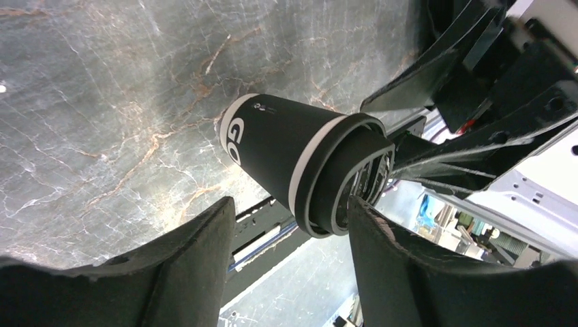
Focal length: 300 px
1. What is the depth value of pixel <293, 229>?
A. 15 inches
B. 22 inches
A. 15 inches
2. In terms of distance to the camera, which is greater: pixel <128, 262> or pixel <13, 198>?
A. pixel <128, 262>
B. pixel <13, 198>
B. pixel <13, 198>
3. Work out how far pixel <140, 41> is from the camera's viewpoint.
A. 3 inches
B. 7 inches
B. 7 inches
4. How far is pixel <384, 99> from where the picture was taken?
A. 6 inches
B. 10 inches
B. 10 inches
